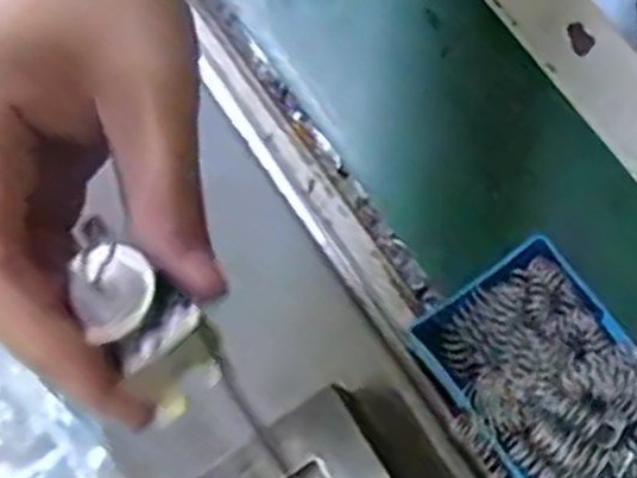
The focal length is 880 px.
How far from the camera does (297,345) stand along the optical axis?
1.175 ft

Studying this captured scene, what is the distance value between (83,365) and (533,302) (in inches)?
6.99

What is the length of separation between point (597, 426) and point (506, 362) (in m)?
0.044

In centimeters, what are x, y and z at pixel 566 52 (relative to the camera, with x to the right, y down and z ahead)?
(11.6, -8.8, 40.3)

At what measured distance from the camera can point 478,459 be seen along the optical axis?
0.328 metres

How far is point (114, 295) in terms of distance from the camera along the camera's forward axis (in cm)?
23.3

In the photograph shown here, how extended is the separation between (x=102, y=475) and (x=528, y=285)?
0.167 meters

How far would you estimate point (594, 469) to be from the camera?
1.023 feet

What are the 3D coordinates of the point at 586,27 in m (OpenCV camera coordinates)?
(0.125, -0.100, 0.402)

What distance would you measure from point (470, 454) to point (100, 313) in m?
0.158

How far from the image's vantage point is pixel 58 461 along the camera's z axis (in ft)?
1.085

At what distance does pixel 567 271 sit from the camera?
0.343 m

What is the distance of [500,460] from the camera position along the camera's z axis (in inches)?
12.71

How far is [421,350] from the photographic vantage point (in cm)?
35.0

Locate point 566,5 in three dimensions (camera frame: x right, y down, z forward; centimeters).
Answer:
(11.8, -11.2, 41.0)

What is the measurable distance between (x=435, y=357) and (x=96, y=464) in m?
0.124

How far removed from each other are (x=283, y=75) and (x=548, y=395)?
0.702 ft

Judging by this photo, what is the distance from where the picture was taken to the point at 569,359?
32.3cm
